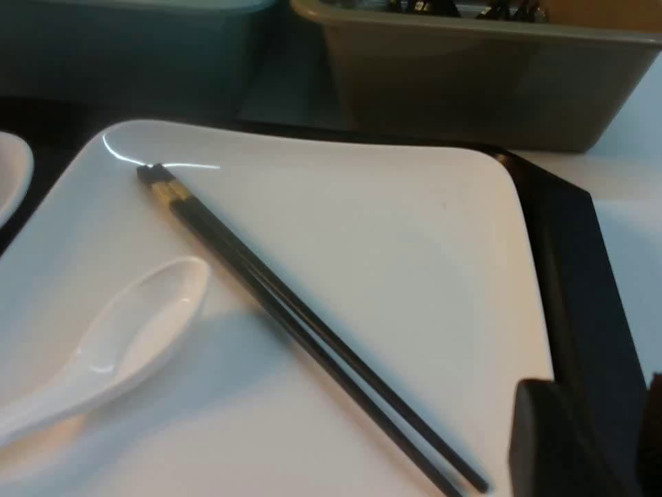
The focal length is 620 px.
> What's the depth to the tray at column 577, row 276 (cm)?
31.4cm
> What's the depth to the brown bin at column 494, row 76 (cm)?
36.9cm
> What's the depth to the plate at column 391, row 228 (cm)?
35.0cm
> What's the depth to the chopsticks at column 314, row 323 (cm)?
30.0cm
> What's the depth to the spot at pixel column 467, row 169 (cm)?
36.5cm
> What's the depth to the spot at pixel column 285, row 66 (cm)?
50.7cm
